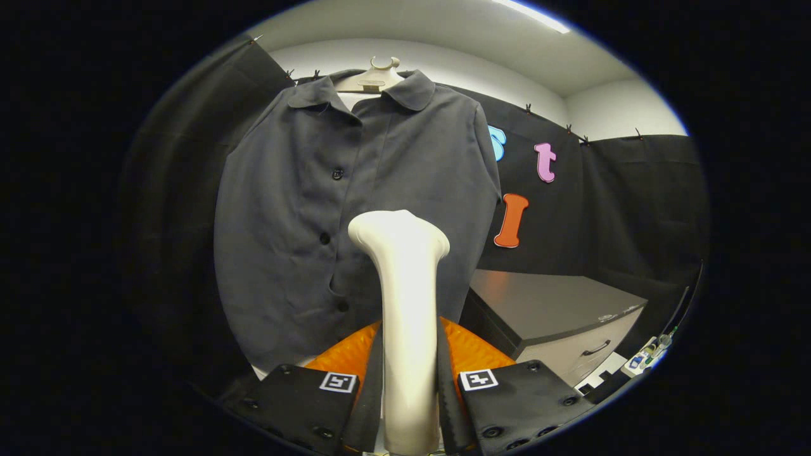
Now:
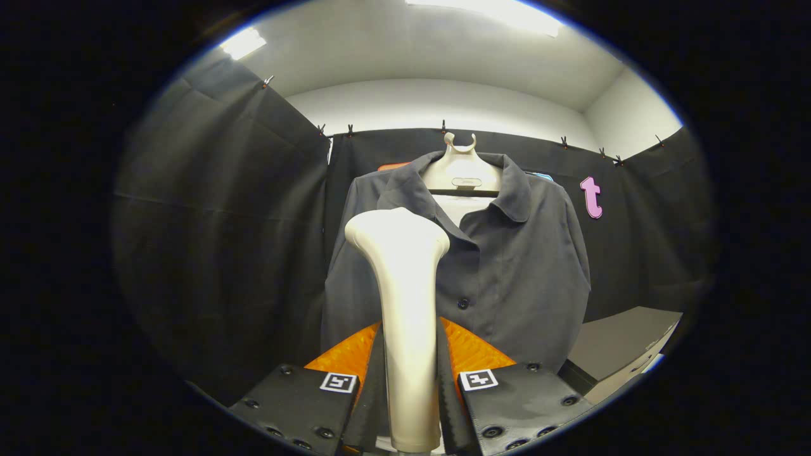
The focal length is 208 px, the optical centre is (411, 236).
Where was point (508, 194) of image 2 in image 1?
[401, 86]
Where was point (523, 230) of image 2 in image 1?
[414, 117]
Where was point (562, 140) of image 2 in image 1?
[526, 107]
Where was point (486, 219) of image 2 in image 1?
[378, 106]
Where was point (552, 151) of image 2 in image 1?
[511, 112]
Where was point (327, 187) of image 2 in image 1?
hidden
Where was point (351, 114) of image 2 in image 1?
[323, 63]
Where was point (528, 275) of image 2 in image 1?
[413, 157]
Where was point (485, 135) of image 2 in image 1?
[444, 87]
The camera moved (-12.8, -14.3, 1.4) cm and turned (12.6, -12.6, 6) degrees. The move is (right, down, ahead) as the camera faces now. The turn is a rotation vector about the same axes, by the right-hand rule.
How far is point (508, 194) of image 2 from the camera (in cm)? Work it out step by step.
In image 1: (401, 86)
Lens distortion: too large to triangulate
Estimated depth: about 29.3 cm
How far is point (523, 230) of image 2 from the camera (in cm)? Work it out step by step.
In image 1: (414, 117)
Lens distortion: too large to triangulate
Estimated depth: about 30.4 cm
